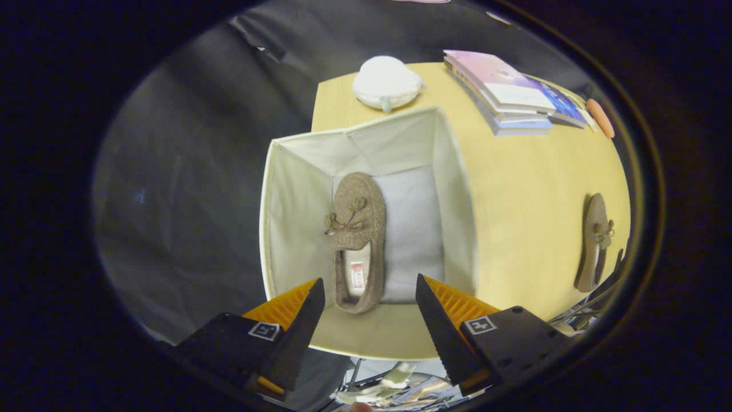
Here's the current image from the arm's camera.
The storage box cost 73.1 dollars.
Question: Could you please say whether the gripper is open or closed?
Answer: It is open.

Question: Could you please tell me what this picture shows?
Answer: It is a fisheye view of a gripper above an open fabric box with a brown shoe inside, set on a light wooden table.

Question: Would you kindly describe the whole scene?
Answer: A wide-angle camera looks down past two black and orange gripper jaws at a cream fabric box holding a brown slip-on shoe with a bow. On the light wooden table around it are a rounded white object, a stack of books or booklets and a similar brown shoe on the right. Dark material covers the area to the left.

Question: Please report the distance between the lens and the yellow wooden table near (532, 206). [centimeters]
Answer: roughly 24.3 cm

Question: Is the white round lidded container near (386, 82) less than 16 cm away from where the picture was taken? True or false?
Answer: false

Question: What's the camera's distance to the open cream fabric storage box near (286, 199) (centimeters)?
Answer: roughly 21.6 cm

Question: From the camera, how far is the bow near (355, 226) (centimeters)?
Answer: roughly 27.1 cm

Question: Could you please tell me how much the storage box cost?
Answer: 73.1 dollars

